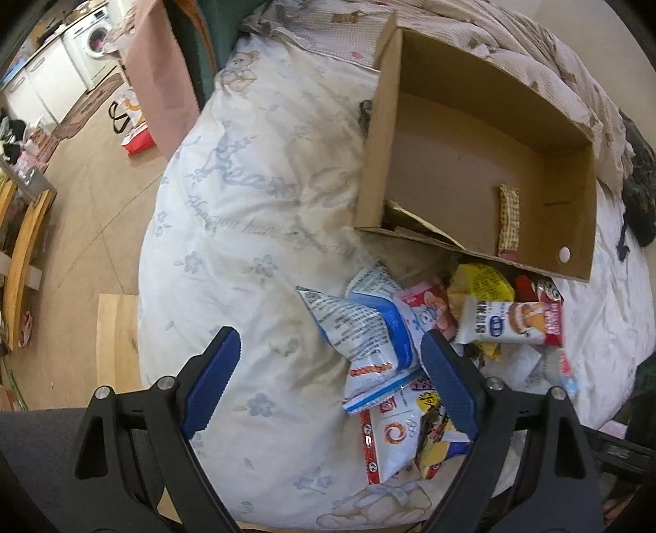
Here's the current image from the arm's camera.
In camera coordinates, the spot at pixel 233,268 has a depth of 22.1 centimeters.
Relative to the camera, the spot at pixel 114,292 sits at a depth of 62.6 centimeters.
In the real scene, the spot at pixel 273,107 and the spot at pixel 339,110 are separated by 9.3 centimeters, point to point.
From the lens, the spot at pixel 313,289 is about 22.3 centimeters away.
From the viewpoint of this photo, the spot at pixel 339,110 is 31.0 centimeters away.
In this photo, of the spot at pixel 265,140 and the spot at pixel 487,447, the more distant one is the spot at pixel 265,140.
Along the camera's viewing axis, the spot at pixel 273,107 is 29.9 centimeters out.
